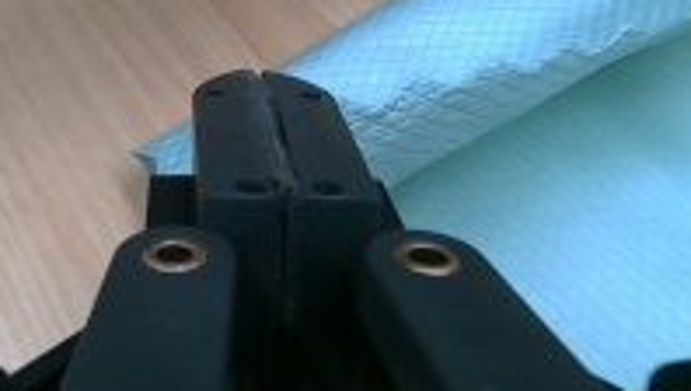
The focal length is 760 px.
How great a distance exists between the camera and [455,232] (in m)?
0.16

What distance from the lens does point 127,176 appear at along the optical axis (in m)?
0.16

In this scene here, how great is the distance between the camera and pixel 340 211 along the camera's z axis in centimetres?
7.9

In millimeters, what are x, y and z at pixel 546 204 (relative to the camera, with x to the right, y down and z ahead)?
(40, 1, 166)

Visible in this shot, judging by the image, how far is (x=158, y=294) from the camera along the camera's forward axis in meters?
0.07

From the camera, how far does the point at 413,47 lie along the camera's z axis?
0.16 m

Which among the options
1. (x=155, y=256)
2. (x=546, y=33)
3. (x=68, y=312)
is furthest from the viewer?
(x=546, y=33)

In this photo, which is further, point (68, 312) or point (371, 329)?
point (68, 312)

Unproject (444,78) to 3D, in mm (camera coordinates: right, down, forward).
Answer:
(20, -24, 160)

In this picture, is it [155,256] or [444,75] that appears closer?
[155,256]

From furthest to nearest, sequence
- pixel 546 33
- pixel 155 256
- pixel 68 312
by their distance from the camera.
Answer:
pixel 546 33
pixel 68 312
pixel 155 256

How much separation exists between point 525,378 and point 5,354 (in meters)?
0.11

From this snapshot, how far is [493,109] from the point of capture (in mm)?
163

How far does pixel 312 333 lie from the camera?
0.272 feet

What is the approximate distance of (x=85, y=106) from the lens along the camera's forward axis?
6.67 inches

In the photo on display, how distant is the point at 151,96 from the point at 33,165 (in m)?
0.03

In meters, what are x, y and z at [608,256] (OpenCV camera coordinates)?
(0.049, 0.011, 0.160)

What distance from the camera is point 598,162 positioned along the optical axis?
0.566ft

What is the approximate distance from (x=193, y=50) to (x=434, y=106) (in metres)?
0.06

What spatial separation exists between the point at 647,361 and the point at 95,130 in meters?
0.12

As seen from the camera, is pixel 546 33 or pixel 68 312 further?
pixel 546 33

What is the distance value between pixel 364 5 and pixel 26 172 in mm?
93

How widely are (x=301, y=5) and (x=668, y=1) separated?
0.08 m
